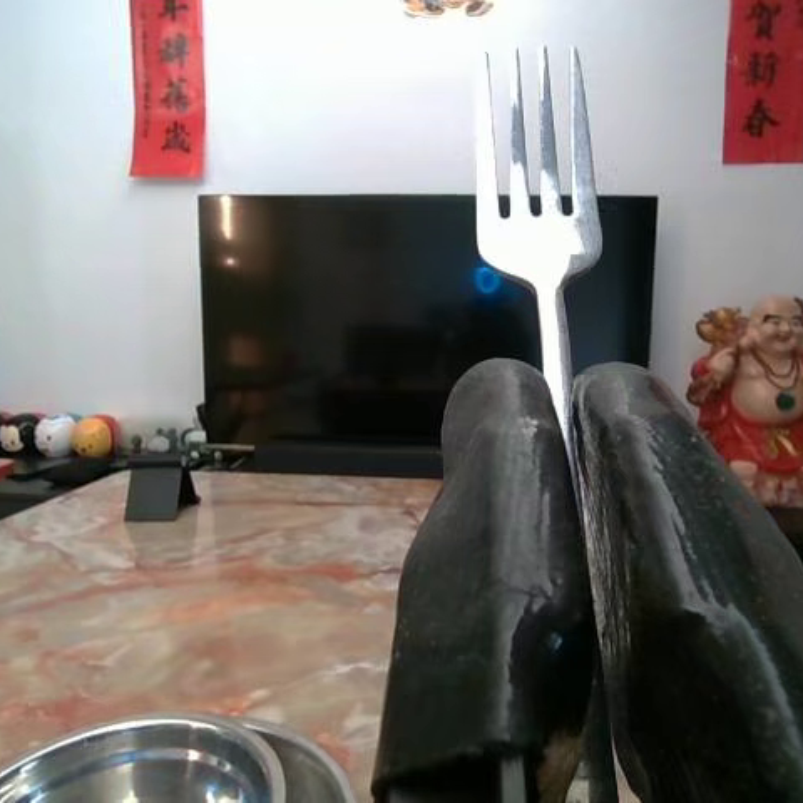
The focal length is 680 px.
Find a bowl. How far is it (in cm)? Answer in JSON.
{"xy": [124, 767], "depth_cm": 31.6}
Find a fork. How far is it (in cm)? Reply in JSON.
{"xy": [539, 245], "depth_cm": 12.1}
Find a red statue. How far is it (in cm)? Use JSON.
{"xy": [770, 398], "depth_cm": 137.9}
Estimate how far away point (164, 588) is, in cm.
60.1
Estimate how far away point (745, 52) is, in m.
1.532
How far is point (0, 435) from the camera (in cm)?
169.8
